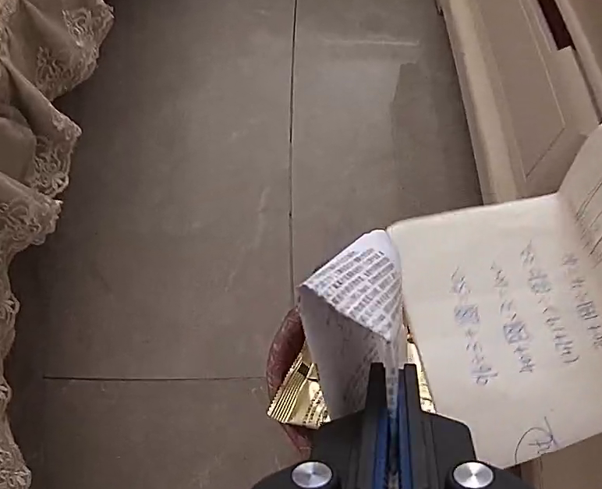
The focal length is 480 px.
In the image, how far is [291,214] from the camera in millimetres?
661

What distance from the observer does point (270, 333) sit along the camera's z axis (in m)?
0.60

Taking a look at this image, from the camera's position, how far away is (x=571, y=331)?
0.20 m

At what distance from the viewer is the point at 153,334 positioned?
0.60m

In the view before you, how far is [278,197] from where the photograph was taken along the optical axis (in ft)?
2.20

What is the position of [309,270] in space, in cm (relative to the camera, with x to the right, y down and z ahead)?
(1.1, 3.3, 63.1)

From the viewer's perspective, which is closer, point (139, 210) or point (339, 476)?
point (339, 476)

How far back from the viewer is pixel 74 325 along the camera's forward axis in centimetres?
60.9

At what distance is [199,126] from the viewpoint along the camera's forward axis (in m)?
0.72

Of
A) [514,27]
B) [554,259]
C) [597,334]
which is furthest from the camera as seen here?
[514,27]

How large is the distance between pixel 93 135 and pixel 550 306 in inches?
28.48

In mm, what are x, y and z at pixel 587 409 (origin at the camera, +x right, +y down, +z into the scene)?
(127, 75, 179)

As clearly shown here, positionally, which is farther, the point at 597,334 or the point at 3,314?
the point at 3,314

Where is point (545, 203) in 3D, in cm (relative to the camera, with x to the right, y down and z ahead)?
(12.6, -2.3, 22.6)

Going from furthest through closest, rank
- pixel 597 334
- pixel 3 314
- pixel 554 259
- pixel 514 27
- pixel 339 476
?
pixel 514 27, pixel 3 314, pixel 554 259, pixel 597 334, pixel 339 476

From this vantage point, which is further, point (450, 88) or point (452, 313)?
point (450, 88)

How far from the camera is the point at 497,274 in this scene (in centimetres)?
21.8

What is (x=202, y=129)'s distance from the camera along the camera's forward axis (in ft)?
2.35

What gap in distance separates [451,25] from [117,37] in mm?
601

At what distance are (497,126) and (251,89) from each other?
385 mm

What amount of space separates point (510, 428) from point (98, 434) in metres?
0.54

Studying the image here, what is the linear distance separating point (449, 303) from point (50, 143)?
0.43m

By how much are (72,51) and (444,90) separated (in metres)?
0.56
